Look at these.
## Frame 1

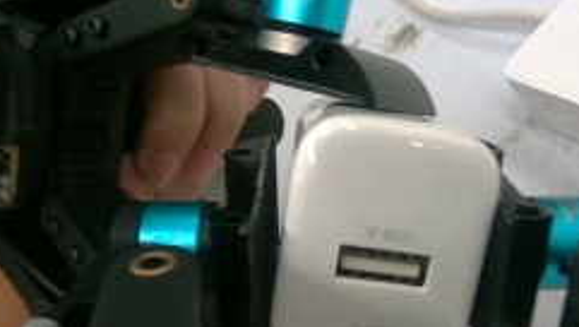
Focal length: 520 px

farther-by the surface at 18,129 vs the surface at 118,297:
6.4 cm.
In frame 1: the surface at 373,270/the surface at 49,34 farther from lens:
The surface at 49,34.
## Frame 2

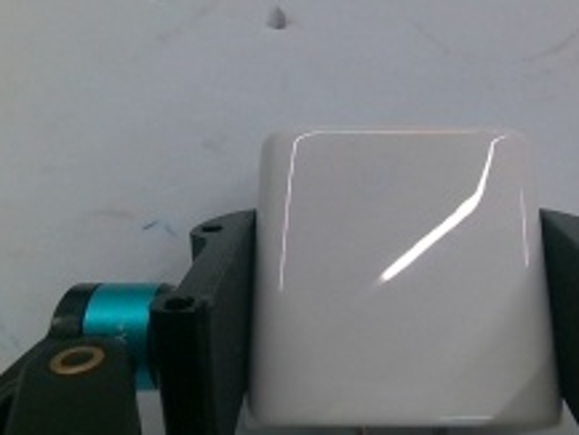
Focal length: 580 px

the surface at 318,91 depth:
12.7 cm.
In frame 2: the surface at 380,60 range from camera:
13.0 cm.
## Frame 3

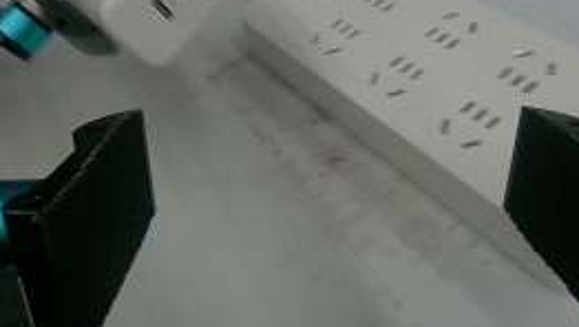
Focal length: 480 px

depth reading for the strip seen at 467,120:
20.2 cm.
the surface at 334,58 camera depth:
23.5 cm.
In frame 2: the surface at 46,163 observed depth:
12.2 cm.
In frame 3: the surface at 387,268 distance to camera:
20.4 cm.
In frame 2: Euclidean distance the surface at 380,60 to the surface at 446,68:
1.5 cm.
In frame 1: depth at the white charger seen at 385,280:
8.6 cm.
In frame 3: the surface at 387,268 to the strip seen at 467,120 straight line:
7.1 cm.
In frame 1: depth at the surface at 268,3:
9.7 cm.
